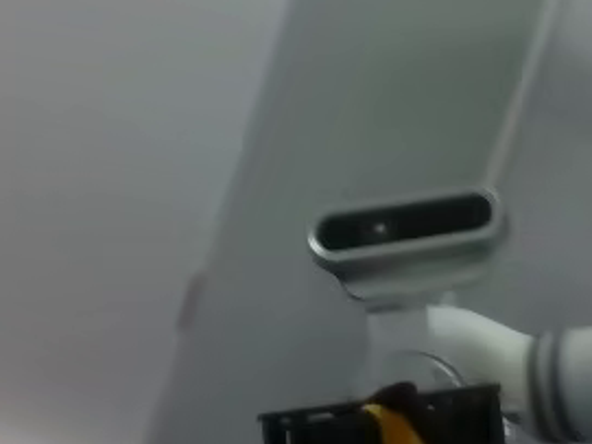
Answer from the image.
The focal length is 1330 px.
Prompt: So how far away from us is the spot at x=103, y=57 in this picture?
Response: 91.2 cm

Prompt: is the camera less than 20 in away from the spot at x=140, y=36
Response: no

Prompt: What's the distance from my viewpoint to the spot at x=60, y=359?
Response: 93.9 cm

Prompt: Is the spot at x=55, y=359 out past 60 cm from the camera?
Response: yes

